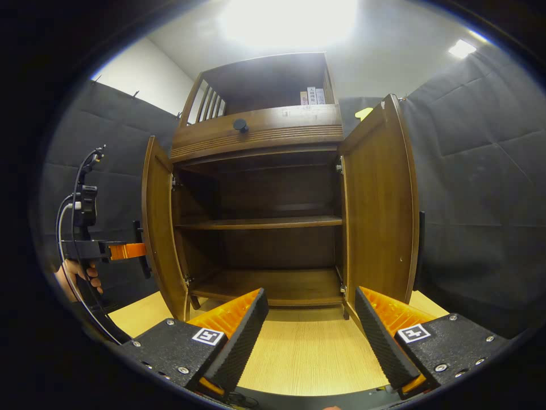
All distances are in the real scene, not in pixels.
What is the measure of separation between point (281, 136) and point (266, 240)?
50.2cm

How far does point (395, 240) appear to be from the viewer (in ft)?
0.63

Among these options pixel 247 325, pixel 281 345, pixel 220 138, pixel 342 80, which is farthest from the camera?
pixel 342 80

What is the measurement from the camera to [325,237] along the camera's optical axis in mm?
732

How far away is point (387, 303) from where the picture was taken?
0.291 feet

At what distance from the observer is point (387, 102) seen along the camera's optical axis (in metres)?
0.17

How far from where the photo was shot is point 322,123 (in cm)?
43.5

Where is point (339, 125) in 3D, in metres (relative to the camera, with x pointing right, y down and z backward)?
(0.169, -0.246, -0.425)

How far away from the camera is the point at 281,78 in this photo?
0.66 meters

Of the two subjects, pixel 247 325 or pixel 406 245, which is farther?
pixel 406 245

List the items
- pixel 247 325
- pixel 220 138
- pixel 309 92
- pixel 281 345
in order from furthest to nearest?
1. pixel 309 92
2. pixel 220 138
3. pixel 281 345
4. pixel 247 325

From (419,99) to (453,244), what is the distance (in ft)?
3.14

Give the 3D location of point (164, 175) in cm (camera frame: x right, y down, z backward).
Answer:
(-34.3, -10.3, -48.8)

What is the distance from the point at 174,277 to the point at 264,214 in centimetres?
46.8

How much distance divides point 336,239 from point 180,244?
22.12 inches

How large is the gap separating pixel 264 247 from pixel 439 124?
1.10 meters

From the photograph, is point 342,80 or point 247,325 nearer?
point 247,325

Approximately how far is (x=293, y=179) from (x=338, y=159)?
31.4 cm

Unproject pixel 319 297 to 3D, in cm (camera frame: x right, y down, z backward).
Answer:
(12.7, 31.4, -46.8)

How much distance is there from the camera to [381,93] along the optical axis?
99.3cm

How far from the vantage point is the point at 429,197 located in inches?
24.99

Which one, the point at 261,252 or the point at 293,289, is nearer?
the point at 293,289

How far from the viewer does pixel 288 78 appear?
656 mm
